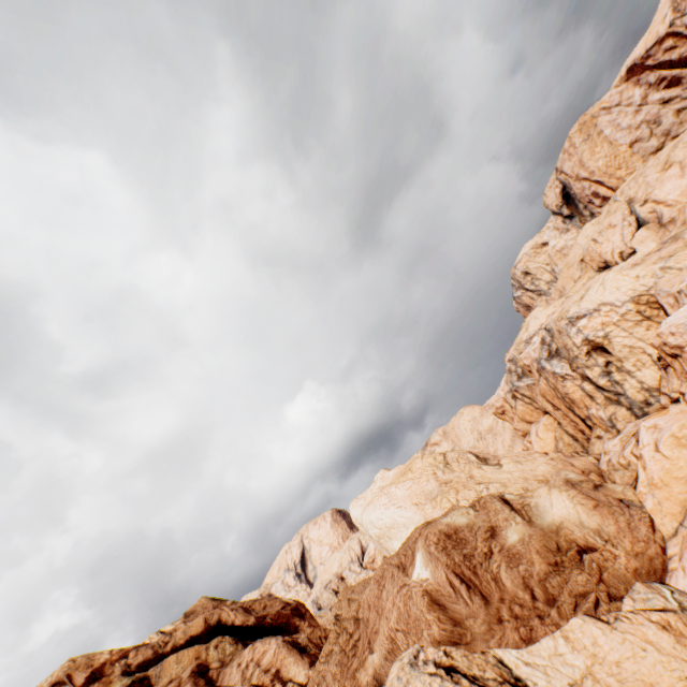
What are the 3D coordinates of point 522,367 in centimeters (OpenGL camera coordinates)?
(2805, -379, -5391)

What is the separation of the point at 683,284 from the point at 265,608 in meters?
50.4

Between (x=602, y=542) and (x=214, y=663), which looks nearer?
(x=602, y=542)

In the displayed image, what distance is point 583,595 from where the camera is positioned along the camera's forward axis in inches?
758

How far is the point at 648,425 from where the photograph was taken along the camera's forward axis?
25.2 metres

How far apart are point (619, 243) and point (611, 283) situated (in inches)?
607

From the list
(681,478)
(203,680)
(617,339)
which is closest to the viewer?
(681,478)

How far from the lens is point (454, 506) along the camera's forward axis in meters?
25.2

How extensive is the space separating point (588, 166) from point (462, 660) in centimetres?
9233

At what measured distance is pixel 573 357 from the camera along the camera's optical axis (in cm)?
3753

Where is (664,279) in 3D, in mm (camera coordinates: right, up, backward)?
(28985, 5758, -30969)

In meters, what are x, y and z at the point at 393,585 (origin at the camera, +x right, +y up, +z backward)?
(3.19, -15.47, -21.95)

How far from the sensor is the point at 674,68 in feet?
180

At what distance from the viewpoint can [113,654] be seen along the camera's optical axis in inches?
1038

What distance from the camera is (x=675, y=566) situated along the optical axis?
20.6 meters

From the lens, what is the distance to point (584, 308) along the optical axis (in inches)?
1431

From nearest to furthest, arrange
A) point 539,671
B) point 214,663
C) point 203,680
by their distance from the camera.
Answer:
point 539,671, point 203,680, point 214,663

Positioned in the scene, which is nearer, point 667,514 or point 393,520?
point 667,514

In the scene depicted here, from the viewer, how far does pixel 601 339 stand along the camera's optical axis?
114ft

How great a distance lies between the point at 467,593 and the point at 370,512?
16.4m

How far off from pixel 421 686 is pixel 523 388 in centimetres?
4690

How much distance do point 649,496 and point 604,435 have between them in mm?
14762

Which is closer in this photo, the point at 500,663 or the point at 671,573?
the point at 500,663
